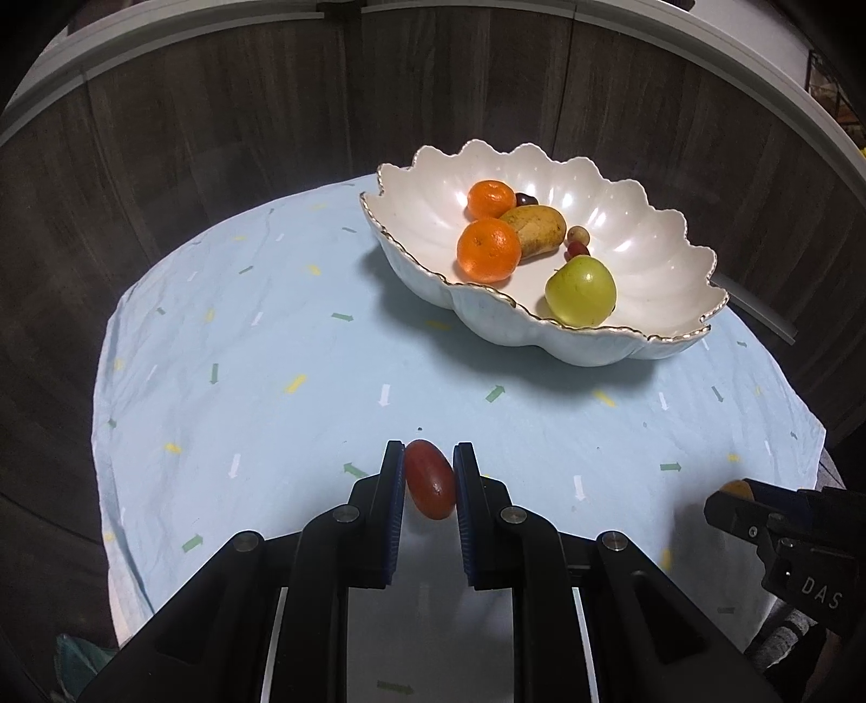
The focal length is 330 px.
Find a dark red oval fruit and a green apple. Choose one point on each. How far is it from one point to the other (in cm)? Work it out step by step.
Dark red oval fruit: at (429, 485), depth ≈ 10.6 cm
Green apple: at (581, 291), depth ≈ 18.3 cm
Difference in the image plane ≈ 12.5 cm
Depth difference = 18.3 - 10.6 = 7.7 cm
Total distance = √(difference in the image plane² + depth difference²) = √(12.5² + 7.7²) = 14.7 cm
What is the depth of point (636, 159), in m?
0.343
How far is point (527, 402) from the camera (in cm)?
18.8
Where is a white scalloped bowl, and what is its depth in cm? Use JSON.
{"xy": [639, 227], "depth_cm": 26.0}
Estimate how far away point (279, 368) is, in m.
0.195
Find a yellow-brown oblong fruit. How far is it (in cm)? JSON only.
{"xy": [533, 231], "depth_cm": 23.6}
